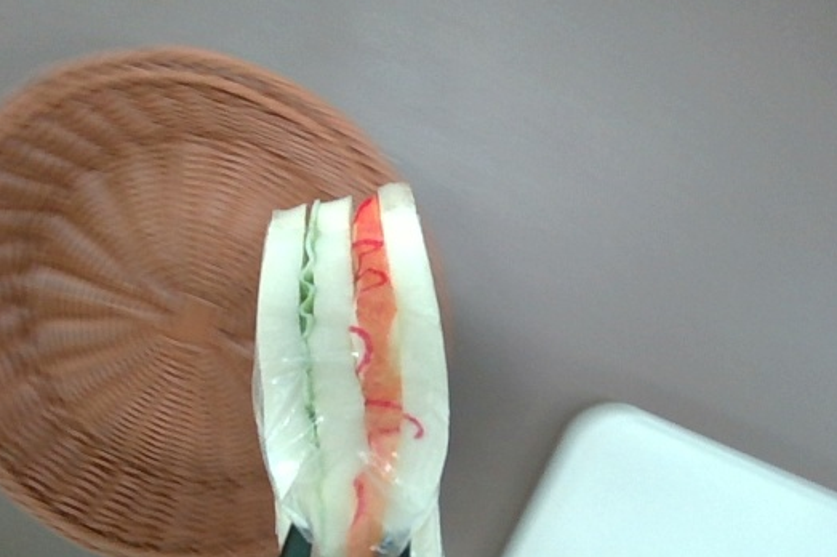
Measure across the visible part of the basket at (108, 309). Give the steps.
Physical size ≈ 28.2 cm
Edge pixels: (53, 527), (208, 54)
Apparent size = √((208 - 53)² + (527 - 54)²) = 498 px
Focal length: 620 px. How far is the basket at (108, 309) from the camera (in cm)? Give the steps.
Depth = focal length · physical size / apparent size = 620 · 28.2 / 498 = 35.1 cm
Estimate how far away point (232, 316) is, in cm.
38.0
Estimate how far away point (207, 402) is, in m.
0.39
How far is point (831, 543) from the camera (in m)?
0.42
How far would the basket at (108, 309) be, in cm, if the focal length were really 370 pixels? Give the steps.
Depth = focal length · physical size / apparent size = 370 · 28.2 / 498 = 21.0 cm
